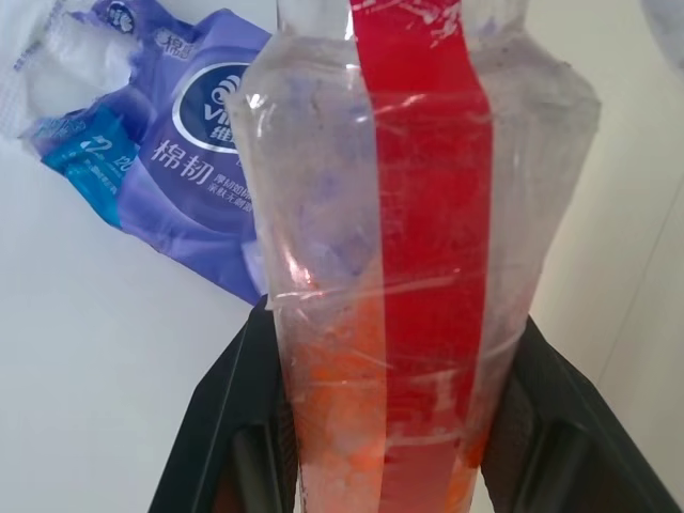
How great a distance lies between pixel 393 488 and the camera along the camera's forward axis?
69 mm

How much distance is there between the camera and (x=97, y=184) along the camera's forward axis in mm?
405

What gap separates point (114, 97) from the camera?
0.410m

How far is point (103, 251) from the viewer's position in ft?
1.436

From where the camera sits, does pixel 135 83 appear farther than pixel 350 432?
Yes

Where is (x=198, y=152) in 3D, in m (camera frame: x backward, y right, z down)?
(-0.385, -0.131, -0.098)

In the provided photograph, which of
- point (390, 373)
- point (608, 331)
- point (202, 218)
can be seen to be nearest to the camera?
point (390, 373)

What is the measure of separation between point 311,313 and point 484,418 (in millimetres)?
33

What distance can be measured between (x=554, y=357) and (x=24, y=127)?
49.9cm

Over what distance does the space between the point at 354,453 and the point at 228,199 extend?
0.344 meters

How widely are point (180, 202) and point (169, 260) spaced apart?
102 millimetres

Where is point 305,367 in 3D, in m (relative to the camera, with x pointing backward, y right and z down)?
(-0.063, -0.005, 0.016)

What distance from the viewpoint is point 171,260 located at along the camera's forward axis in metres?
0.461

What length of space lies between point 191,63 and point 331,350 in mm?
407

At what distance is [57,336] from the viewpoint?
0.424m

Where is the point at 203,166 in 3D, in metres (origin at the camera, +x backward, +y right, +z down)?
(-0.385, -0.126, -0.085)

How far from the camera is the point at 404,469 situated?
0.067 meters

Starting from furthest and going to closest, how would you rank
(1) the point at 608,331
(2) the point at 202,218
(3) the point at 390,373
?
(2) the point at 202,218 → (1) the point at 608,331 → (3) the point at 390,373

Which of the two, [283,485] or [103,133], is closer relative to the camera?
[283,485]

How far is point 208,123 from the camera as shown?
387 mm

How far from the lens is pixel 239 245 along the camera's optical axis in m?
0.381

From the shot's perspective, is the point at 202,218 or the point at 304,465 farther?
the point at 202,218

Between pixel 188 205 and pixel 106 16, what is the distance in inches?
7.77
